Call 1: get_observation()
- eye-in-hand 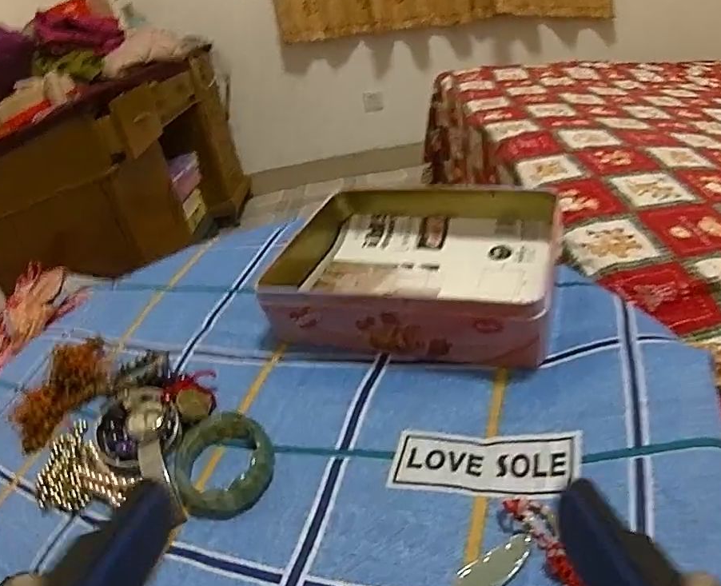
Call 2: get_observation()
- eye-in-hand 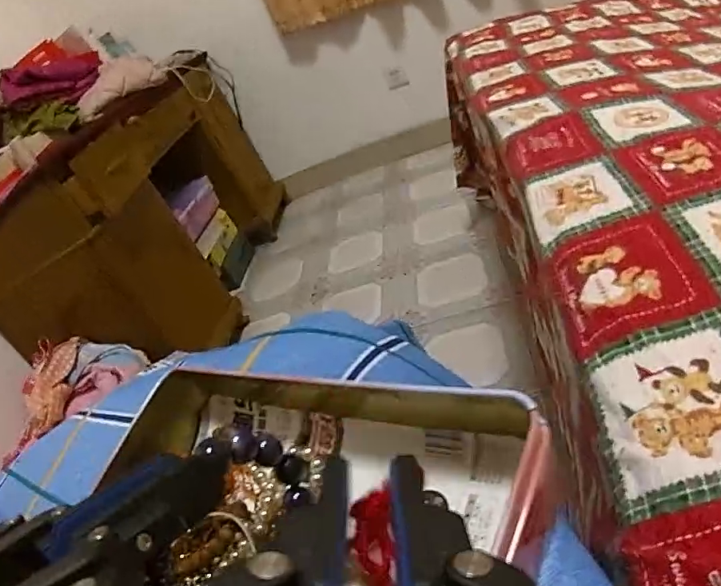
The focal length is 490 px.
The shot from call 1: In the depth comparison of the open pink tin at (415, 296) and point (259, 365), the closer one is the open pink tin at (415, 296).
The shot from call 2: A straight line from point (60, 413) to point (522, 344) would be 1.104 meters long.
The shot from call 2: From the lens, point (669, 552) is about 0.136 meters away.
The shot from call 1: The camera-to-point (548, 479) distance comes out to 0.217 meters.
